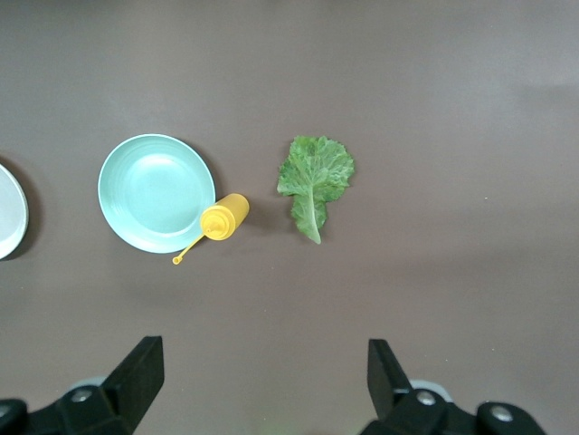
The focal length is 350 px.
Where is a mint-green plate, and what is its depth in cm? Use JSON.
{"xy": [156, 183], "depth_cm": 59.6}
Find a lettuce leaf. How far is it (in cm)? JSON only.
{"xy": [317, 169], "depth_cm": 56.9}
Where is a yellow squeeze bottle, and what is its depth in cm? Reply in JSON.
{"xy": [226, 215], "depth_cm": 46.0}
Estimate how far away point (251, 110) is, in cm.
57.1
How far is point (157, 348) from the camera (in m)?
0.145
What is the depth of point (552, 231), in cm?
58.8
